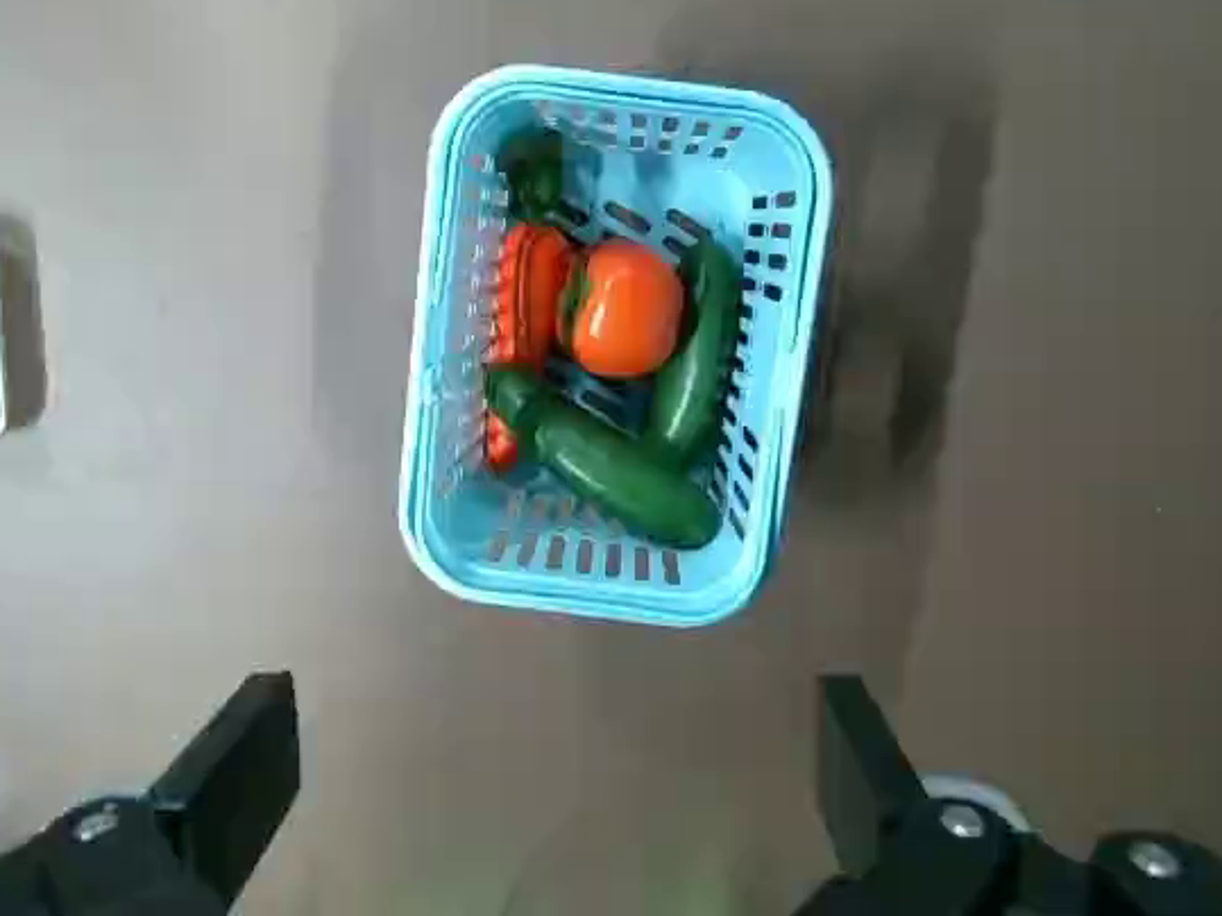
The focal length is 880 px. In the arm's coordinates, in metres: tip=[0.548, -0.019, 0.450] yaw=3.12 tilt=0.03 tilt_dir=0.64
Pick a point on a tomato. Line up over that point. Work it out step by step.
Tomato: at (622, 314)
Where the gripper would land: (614, 380)
Gap right in the image: about 0.005 m
Gap up in the image: about 0.041 m
Image right, in the arm's axes = (cos(yaw), sin(yaw)) = (cos(3.12), sin(3.12)) = (-1.000, 0.022)
Image up, in the arm's axes = (-sin(yaw), cos(yaw)) = (-0.022, -1.000)
Move = gap right * image right + gap up * image up = 0.005 * (-1.000, 0.022) + 0.041 * (-0.022, -1.000) = (-0.006, -0.041) m
Target = tip + move = (0.548, -0.019) + (-0.006, -0.041) = (0.542, -0.060) m
Distance to move = sqrt((-0.006)^2 + (-0.041)^2) = 0.041 m
Already lined up (within 0.02 m)? 0.041 >= 0.02, so no
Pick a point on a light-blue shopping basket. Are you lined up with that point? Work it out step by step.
Light-blue shopping basket: at (631, 96)
Where the gripper would land: (614, 380)
Gap right in the image: about 0.011 m
Gap up in the image: about 0.152 m
Image right, in the arm's axes = (cos(yaw), sin(yaw)) = (cos(3.12), sin(3.12)) = (-1.000, 0.022)
Image up, in the arm's axes = (-sin(yaw), cos(yaw)) = (-0.022, -1.000)
Move = gap right * image right + gap up * image up = 0.011 * (-1.000, 0.022) + 0.152 * (-0.022, -1.000) = (-0.014, -0.152) m
Target = tip + move = (0.548, -0.019) + (-0.014, -0.152) = (0.534, -0.171) m
Distance to move = sqrt((-0.014)^2 + (-0.152)^2) = 0.153 m
Lined up (within 0.02 m)? 0.153 >= 0.02, so no
